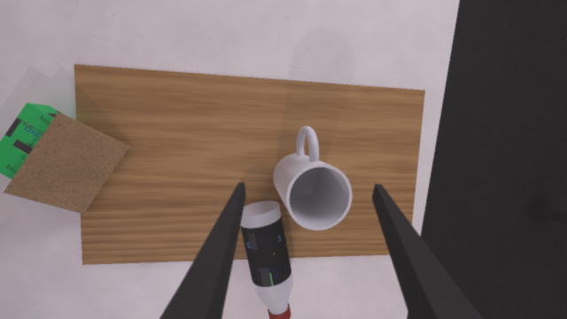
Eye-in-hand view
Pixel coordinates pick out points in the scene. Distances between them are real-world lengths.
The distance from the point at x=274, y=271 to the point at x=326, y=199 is 10.9cm.
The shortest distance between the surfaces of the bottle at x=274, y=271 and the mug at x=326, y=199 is 0.8cm.
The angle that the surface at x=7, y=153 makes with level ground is 0°.
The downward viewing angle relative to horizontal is 79°.
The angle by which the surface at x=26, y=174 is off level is 29°.
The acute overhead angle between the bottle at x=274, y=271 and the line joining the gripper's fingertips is 79°.
